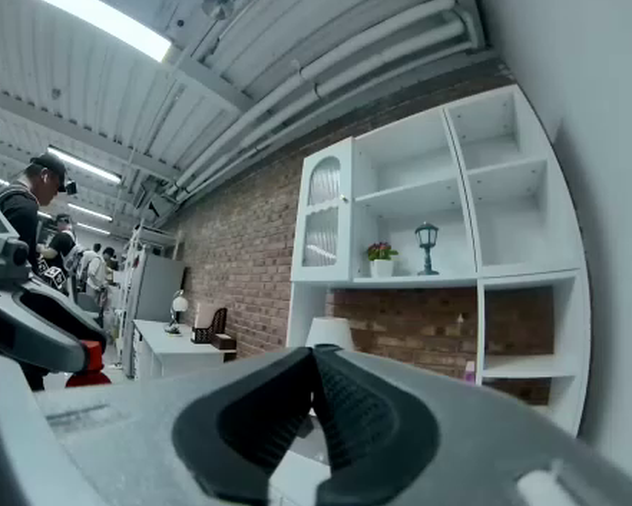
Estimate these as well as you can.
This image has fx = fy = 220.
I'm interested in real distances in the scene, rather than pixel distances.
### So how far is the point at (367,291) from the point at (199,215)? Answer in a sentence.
The point at (199,215) lies at a distance from the point at (367,291) of about 2698 mm.

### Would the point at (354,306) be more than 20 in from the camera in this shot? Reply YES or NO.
YES

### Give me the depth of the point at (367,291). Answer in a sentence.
From the lens, the point at (367,291) is about 1061 mm away.

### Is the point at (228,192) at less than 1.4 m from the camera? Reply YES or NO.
NO

